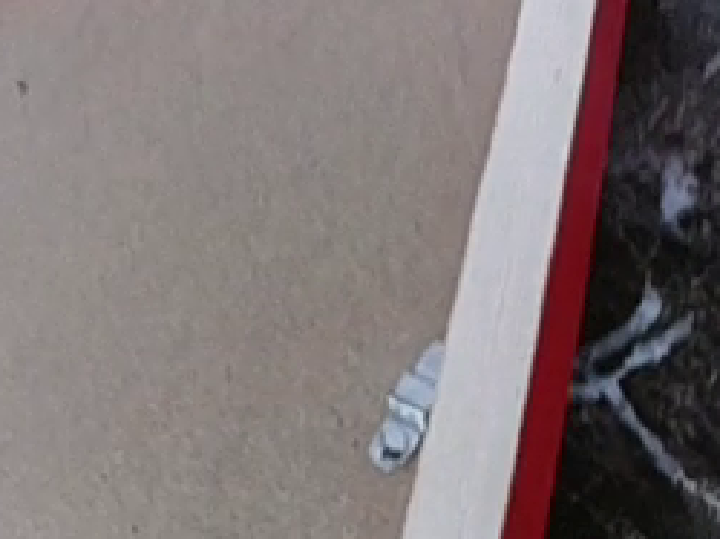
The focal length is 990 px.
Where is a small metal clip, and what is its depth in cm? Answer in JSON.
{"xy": [396, 445], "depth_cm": 17.6}
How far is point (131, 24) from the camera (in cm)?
24.7
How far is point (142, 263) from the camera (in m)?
0.212
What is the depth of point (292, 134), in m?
0.212
